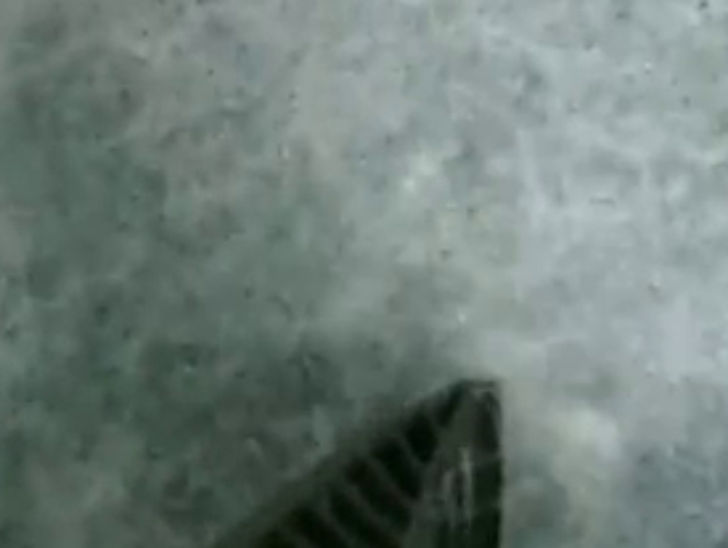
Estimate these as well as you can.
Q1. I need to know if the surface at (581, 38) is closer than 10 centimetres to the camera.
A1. No.

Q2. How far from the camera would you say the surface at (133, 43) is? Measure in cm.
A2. 17.1

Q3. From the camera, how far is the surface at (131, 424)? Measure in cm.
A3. 16.0

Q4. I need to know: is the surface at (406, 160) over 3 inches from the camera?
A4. Yes.

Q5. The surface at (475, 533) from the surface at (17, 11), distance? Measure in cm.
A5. 10.3

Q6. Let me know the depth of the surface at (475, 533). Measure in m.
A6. 0.121

